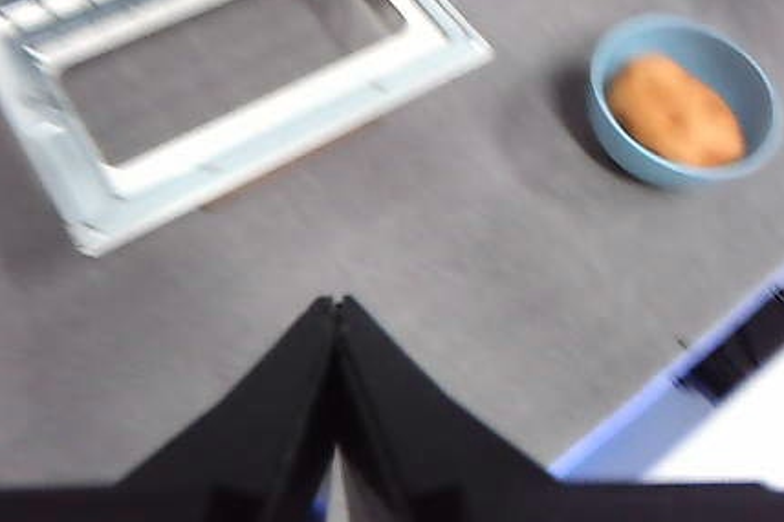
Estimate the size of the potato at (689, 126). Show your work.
True size ≈ 8.9 cm
Opposite edges: (618, 73), (734, 160)
Size in the image = √((734 − 618)² + (160 − 73)²) = 145 px
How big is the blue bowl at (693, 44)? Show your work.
True size ≈ 12.5 cm
Opposite edges: (588, 101), (777, 101)
Size in the image = 777 − 588 = 189 px
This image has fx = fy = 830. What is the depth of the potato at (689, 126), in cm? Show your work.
Distance from the camera = focal length × true size ÷ size in the image = 830 × 8.9 ÷ 145 = 50.9 cm
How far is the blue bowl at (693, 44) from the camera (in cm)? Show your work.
Distance from the camera = focal length × true size ÷ size in the image = 830 × 12.5 ÷ 189 = 54.9 cm
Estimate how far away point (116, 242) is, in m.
0.459
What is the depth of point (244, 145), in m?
0.495
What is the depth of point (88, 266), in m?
0.495
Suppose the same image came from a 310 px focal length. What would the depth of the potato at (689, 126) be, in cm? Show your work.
Distance from the camera = focal length × true size ÷ size in the image = 310 × 8.9 ÷ 145 = 19.0 cm
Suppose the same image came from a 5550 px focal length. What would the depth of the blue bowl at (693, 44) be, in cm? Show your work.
Distance from the camera = focal length × true size ÷ size in the image = 5550 × 12.5 ÷ 189 = 367.1 cm
